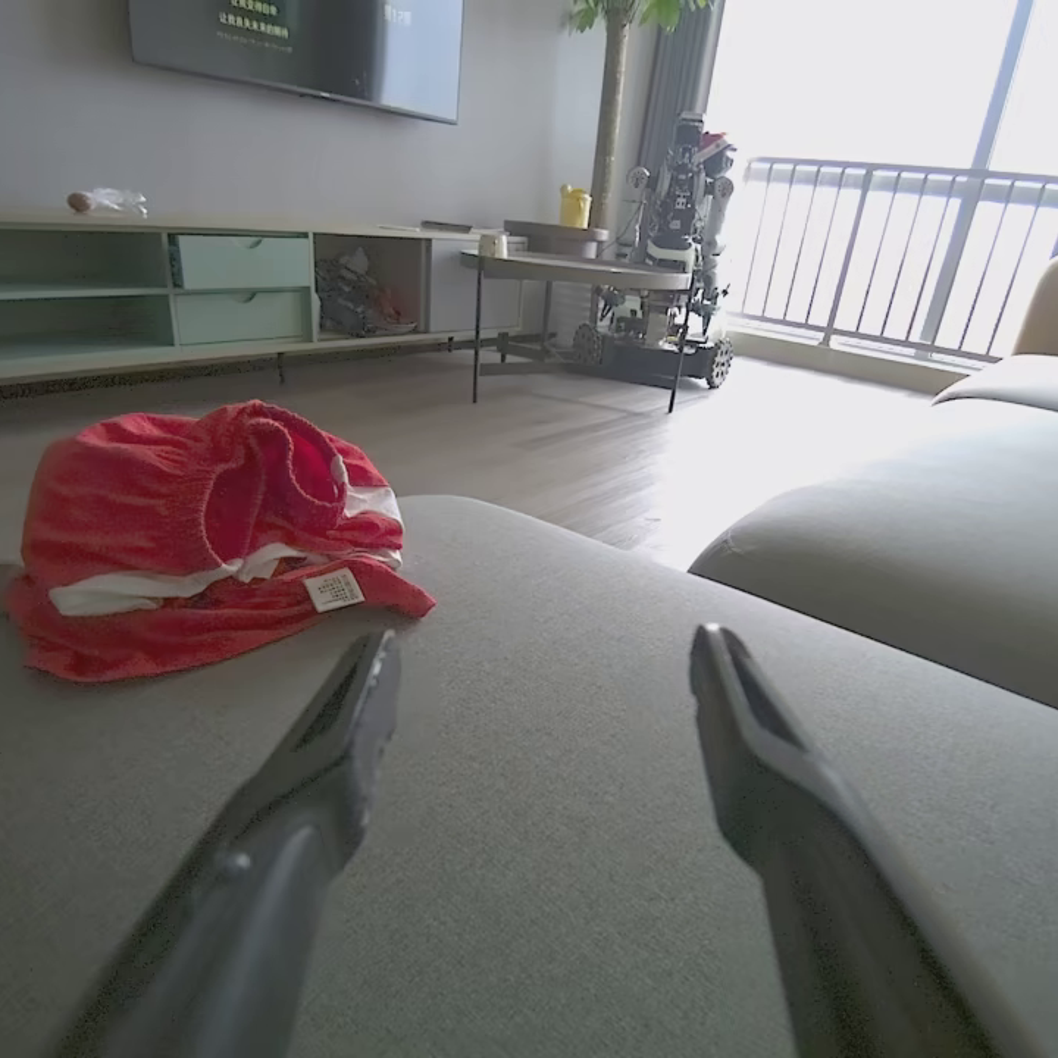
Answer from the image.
Trimming one side off the image so that the red garment @ (x=196, y=512) stays in, which side goes, the left or right?
A) left
B) right
=> B
Does the red garment @ (x=196, y=512) come before or after the image centre in a left-to-right scan?
A) before
B) after
=> A
